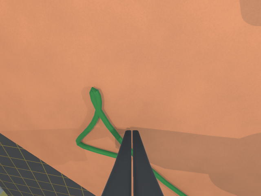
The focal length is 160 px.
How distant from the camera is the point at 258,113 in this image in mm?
106

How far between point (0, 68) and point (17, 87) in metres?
0.02

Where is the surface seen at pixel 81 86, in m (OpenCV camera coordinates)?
(-0.036, -0.009, 0.120)

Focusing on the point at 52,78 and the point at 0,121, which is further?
the point at 0,121

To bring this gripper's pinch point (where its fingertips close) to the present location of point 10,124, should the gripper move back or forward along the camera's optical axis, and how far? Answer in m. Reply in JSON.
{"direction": "forward", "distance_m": 0.031}

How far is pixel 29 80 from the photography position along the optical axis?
0.415 feet

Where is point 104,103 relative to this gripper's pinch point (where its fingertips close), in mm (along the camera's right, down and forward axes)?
(-21, -23, -6)

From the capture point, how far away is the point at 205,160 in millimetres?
139

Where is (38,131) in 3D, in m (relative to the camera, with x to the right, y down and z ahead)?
(-0.091, 0.033, 0.159)

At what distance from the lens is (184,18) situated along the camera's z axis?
0.09 meters

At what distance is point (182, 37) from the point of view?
0.294 feet

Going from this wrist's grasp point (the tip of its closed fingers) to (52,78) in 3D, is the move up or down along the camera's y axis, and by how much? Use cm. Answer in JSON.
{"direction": "up", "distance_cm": 4.2}

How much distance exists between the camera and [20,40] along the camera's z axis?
109 millimetres

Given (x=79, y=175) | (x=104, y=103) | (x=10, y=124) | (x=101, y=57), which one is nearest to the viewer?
(x=101, y=57)

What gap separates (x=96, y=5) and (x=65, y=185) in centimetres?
22.1

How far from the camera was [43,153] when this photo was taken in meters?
0.18

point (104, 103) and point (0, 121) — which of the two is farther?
point (0, 121)

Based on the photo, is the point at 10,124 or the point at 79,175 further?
the point at 79,175

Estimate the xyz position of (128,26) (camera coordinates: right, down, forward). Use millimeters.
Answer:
(-1, -41, 92)

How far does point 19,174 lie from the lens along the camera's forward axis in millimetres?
221

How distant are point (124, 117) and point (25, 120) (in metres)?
0.10

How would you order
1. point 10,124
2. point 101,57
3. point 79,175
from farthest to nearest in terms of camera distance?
point 79,175 > point 10,124 > point 101,57

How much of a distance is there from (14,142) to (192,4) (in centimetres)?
21.4

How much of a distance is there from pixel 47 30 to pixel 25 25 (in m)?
0.01

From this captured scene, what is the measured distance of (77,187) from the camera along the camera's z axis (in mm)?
211

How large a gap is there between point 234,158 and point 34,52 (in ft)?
0.57

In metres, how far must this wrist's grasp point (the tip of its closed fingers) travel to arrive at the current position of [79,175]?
0.11
